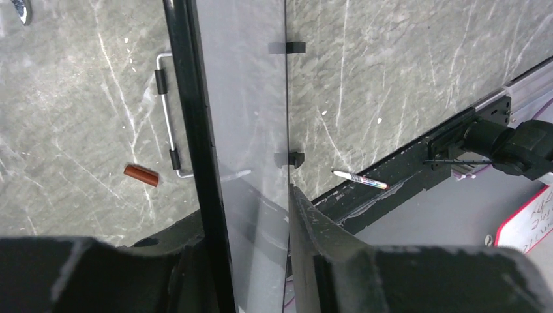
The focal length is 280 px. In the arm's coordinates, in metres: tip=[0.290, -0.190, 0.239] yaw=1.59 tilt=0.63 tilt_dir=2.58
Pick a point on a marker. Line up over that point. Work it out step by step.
Marker: pixel (352, 177)
Where the gripper would land: (202, 109)
Offset right in the picture ~ 0.236 m
Offset up in the picture ~ -0.131 m
Picture right, in the arm's axes = (cos(yaw), sin(yaw)) = (cos(1.59), sin(1.59)) = (-0.019, 1.000)
Picture up, in the arm's axes = (-sin(yaw), cos(yaw)) = (-1.000, -0.019)
Move = offset right * picture right + offset up * picture up = 0.236 * (-0.019, 1.000) + (-0.131) * (-1.000, -0.019) = (0.127, 0.238) m
Goal = tip + move = (0.290, -0.190) + (0.127, 0.238) = (0.417, 0.048) m
Length of the move = sqrt(0.127**2 + 0.238**2) = 0.270 m
Lined up before the move (within 0.02 m)? 0.270 >= 0.02, so no
